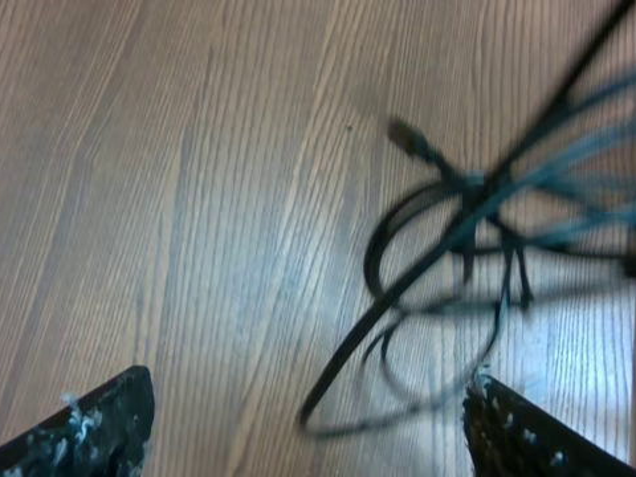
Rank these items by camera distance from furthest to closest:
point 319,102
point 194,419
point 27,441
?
point 319,102 → point 194,419 → point 27,441

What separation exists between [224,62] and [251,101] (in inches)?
2.14

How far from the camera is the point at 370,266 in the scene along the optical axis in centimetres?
42.3

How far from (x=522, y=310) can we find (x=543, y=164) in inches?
6.14

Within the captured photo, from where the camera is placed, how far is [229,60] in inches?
18.25

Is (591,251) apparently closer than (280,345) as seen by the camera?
No

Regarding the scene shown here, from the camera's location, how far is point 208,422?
0.389m

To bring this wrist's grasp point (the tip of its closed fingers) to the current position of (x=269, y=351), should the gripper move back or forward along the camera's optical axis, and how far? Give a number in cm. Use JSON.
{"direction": "forward", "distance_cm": 30.8}

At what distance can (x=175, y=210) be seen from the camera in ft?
1.405

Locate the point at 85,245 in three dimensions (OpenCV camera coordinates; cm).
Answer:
(-22.8, 0.7, 41.8)

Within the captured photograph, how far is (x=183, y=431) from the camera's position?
387 millimetres

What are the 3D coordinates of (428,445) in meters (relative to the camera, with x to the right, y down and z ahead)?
(0.101, 0.189, 0.391)

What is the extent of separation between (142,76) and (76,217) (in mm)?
165

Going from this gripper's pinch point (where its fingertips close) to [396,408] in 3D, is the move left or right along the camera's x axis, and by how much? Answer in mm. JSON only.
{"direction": "right", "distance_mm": 74}

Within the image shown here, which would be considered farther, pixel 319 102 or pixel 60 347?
pixel 319 102

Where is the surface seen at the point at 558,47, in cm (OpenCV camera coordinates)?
(27.1, -21.5, 48.2)

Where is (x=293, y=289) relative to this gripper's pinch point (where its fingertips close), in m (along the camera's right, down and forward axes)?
(-0.022, 0.015, 0.321)

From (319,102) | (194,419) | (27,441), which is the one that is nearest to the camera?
(27,441)

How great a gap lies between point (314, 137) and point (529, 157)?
22.7 centimetres

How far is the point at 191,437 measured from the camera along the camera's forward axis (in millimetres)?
386

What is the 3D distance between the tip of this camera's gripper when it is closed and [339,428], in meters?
0.329

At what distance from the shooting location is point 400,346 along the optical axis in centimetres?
40.9

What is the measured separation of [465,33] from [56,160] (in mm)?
460

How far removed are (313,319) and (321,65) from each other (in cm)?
27.1

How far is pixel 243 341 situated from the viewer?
40.4 cm

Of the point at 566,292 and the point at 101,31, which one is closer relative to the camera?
the point at 566,292

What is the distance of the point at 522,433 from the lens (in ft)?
0.237
